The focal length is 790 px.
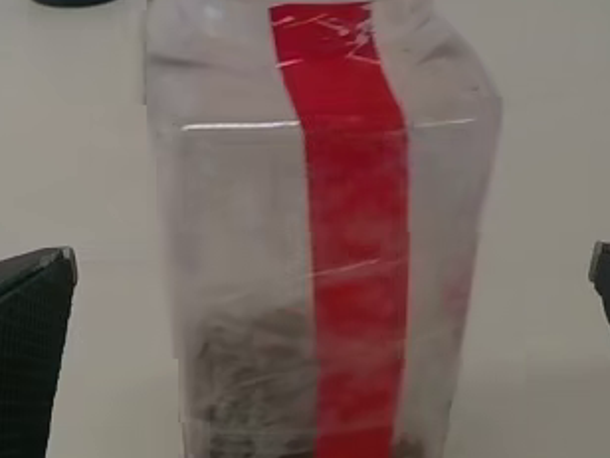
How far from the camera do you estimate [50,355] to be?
0.293 ft

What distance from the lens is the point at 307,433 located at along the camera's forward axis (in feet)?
0.377

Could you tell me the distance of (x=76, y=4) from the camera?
0.503 metres

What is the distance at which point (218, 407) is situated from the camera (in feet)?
0.370

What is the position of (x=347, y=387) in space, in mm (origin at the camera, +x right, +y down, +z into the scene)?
(6, 22, 111)

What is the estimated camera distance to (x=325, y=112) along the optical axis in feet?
0.288

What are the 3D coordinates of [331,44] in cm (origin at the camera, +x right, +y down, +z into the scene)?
(0.3, -2.2, 9.1)

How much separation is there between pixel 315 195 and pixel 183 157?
0.053 ft

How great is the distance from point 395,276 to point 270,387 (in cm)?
2.4

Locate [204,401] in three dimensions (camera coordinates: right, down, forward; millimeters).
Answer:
(-14, 25, 113)

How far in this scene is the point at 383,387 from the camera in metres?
0.113

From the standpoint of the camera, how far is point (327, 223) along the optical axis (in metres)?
0.096

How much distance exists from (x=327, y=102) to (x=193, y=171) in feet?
0.058

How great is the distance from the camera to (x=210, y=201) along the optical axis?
0.307 feet

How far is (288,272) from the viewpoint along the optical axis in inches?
3.92
